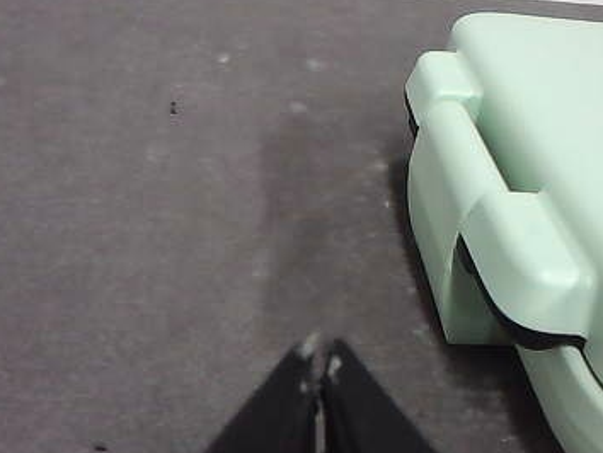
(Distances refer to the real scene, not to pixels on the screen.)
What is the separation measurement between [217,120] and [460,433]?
0.803 ft

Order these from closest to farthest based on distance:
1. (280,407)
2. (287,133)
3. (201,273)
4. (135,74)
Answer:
(280,407)
(201,273)
(287,133)
(135,74)

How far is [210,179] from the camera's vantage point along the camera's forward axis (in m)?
0.40

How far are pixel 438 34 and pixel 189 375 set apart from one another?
1.346 ft

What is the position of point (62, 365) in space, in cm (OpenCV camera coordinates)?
(-8.6, 5.0, 28.4)

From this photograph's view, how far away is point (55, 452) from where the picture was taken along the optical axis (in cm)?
25.5

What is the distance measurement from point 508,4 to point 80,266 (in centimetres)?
51.2

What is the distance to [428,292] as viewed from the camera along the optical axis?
0.34 metres

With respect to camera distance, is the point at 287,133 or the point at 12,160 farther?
the point at 287,133

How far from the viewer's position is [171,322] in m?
0.31

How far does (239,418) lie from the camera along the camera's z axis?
0.10 metres

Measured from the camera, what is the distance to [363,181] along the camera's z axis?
0.41 meters

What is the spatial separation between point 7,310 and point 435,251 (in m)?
0.17

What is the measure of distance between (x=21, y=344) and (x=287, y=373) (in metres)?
0.21

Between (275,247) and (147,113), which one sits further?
(147,113)

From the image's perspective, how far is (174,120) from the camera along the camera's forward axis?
446 millimetres

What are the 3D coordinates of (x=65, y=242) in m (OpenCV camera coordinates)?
(-0.103, 0.007, 0.342)

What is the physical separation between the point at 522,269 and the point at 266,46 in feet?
1.19

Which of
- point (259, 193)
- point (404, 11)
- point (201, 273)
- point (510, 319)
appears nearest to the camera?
point (510, 319)

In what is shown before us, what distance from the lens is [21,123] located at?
423 mm

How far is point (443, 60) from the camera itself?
1.169ft

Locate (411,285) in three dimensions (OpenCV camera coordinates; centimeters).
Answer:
(4.8, 2.6, 34.2)

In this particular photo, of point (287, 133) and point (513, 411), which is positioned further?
point (287, 133)
